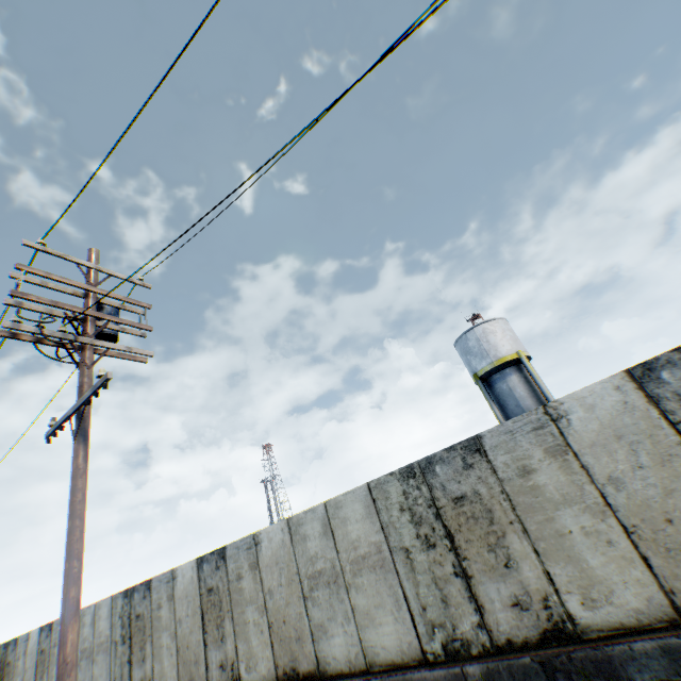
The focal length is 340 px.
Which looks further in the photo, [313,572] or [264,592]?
[264,592]

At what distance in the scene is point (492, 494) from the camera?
572 centimetres

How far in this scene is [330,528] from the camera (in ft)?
24.1

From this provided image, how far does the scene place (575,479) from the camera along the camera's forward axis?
5129 millimetres

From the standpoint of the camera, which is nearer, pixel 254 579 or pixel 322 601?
pixel 322 601

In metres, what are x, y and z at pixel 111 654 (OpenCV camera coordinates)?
(-7.27, 9.96, 10.79)

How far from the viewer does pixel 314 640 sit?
693 cm

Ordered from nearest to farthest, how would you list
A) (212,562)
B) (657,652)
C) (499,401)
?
(657,652), (212,562), (499,401)

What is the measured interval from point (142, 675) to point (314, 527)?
7.71 meters

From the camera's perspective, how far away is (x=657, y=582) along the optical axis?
4.39 m

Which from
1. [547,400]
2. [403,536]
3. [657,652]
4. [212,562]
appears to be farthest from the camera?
[547,400]

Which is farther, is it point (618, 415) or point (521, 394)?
point (521, 394)

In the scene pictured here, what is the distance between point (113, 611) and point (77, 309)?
11038 mm

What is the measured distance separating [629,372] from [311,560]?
22.8 ft

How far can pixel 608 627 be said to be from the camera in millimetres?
4547

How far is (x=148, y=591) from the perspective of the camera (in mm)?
10477

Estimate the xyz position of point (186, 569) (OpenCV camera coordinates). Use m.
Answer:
(-4.38, 6.53, 9.70)

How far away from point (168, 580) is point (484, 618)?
29.9 ft

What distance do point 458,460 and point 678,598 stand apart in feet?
9.92

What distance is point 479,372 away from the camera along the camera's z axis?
23469 millimetres

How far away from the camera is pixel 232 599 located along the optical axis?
332 inches

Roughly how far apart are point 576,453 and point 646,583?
65.9 inches

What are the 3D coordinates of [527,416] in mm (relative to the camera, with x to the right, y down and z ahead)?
(3124, 1273, 5695)
